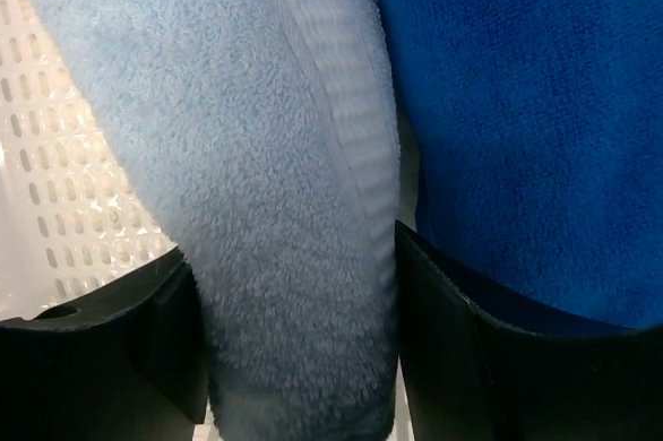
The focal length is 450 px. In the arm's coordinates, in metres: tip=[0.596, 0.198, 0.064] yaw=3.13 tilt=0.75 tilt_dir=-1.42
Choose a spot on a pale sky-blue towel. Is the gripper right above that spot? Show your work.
Pale sky-blue towel: pixel (267, 181)
Where the gripper would land: (305, 230)
Error right in the image ≈ 0.001 m
Error up in the image ≈ 0.025 m
Image right, in the arm's axes = (cos(yaw), sin(yaw)) = (cos(3.13), sin(3.13)) = (-1.000, 0.012)
Image up, in the arm's axes = (-sin(yaw), cos(yaw)) = (-0.012, -1.000)
Move = error right × image right + error up × image up = 0.001 × (-1.000, 0.012) + 0.025 × (-0.012, -1.000) = (-0.001, -0.025) m
Target = tip + move = (0.596, 0.198) + (-0.001, -0.025) = (0.595, 0.173) m
Length of the move = √((-0.001)² + (-0.025)²) = 0.025 m
Lined up (within 0.02 m)? 0.025 ≥ 0.02, so no
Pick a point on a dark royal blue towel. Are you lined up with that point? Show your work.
Dark royal blue towel: pixel (516, 91)
Where the gripper would land: (305, 230)
Error right in the image ≈ 0.058 m
Error up in the image ≈ 0.045 m
Image right, in the arm's axes = (cos(yaw), sin(yaw)) = (cos(3.13), sin(3.13)) = (-1.000, 0.012)
Image up, in the arm's axes = (-sin(yaw), cos(yaw)) = (-0.012, -1.000)
Move = error right × image right + error up × image up = 0.058 × (-1.000, 0.012) + 0.045 × (-0.012, -1.000) = (-0.059, -0.044) m
Target = tip + move = (0.596, 0.198) + (-0.059, -0.044) = (0.537, 0.154) m
Length of the move = √((-0.059)² + (-0.044)²) = 0.074 m
Lined up (within 0.02 m)? 0.074 ≥ 0.02, so no
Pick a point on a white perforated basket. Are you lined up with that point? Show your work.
White perforated basket: pixel (7, 124)
Where the gripper would land: (305, 230)
Error right in the image ≈ -0.139 m
Error up in the image ≈ 0.034 m
Image right, in the arm's axes = (cos(yaw), sin(yaw)) = (cos(3.13), sin(3.13)) = (-1.000, 0.012)
Image up, in the arm's axes = (-sin(yaw), cos(yaw)) = (-0.012, -1.000)
Move = error right × image right + error up × image up = -0.139 × (-1.000, 0.012) + 0.034 × (-0.012, -1.000) = (0.139, -0.036) m
Target = tip + move = (0.596, 0.198) + (0.139, -0.036) = (0.735, 0.162) m
Length of the move = √(0.139² + (-0.036)²) = 0.144 m
Lined up (within 0.02 m)? 0.144 ≥ 0.02, so no
